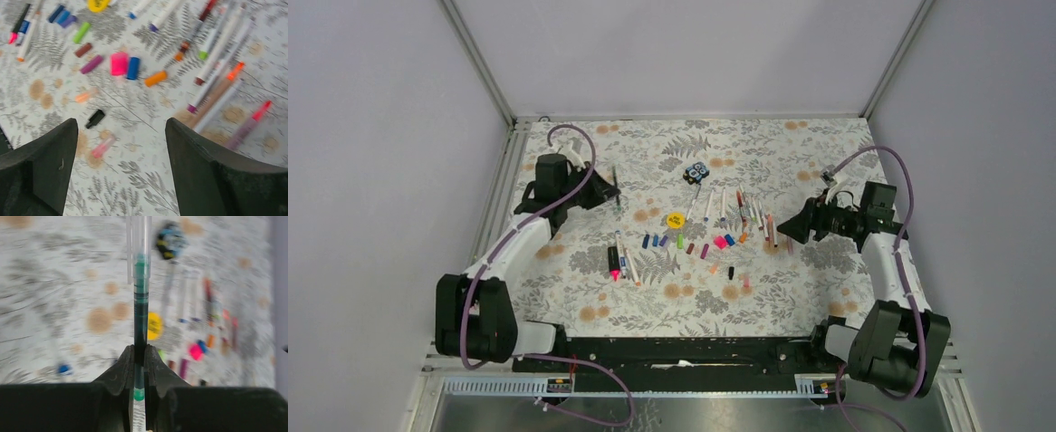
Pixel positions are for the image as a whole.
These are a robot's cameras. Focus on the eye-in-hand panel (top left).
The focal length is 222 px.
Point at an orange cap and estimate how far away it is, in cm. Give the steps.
Position in the image: (155, 78)
Edges: (145, 84), (167, 72)
Size in the image = √((167 − 145)² + (84 − 72)²) = 25 px
True size ≈ 3.3 cm
Depth = focal length × true size ÷ size in the image = 222 × 3.3 ÷ 25 = 29.3 cm
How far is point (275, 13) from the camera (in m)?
0.252
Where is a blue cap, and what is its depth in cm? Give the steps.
Position in the image: (133, 67)
Edges: (131, 80), (135, 56)
Size in the image = √((135 − 131)² + (80 − 56)²) = 24 px
True size ≈ 3.4 cm
Depth = focal length × true size ÷ size in the image = 222 × 3.4 ÷ 24 = 31.4 cm
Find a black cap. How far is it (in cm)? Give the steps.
Position in the image: (95, 118)
Edges: (86, 128), (103, 111)
Size in the image = √((103 − 86)² + (128 − 111)²) = 24 px
True size ≈ 3.7 cm
Depth = focal length × true size ÷ size in the image = 222 × 3.7 ÷ 24 = 34.2 cm
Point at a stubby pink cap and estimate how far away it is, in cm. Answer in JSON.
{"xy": [119, 64], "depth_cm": 32.7}
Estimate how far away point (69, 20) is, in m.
0.408
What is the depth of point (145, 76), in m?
0.316
